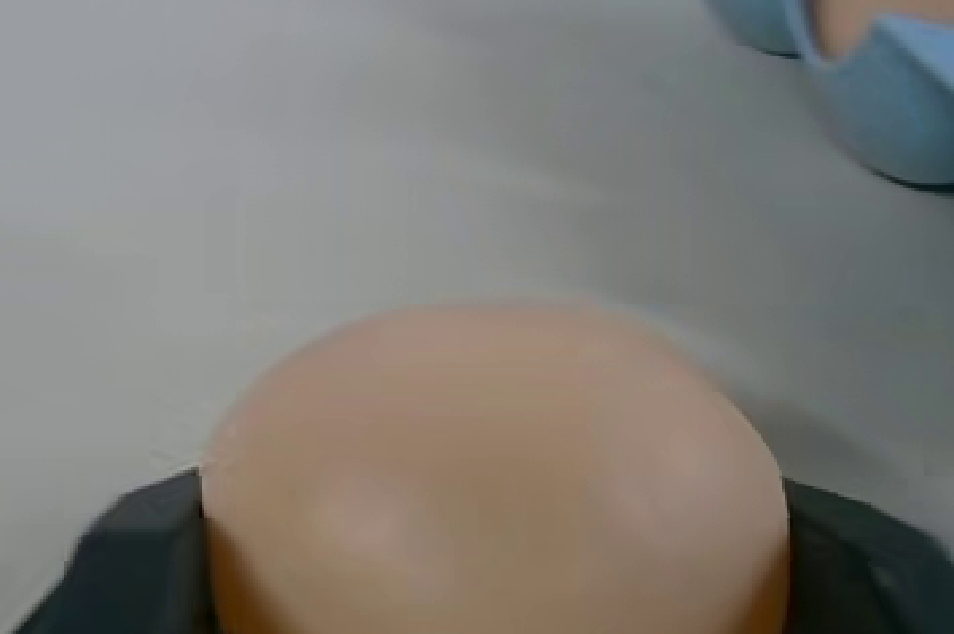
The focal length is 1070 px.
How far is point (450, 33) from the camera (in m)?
0.210
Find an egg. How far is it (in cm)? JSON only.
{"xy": [498, 541], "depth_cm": 7.9}
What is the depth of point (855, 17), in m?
0.157
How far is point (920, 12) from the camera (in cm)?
14.8
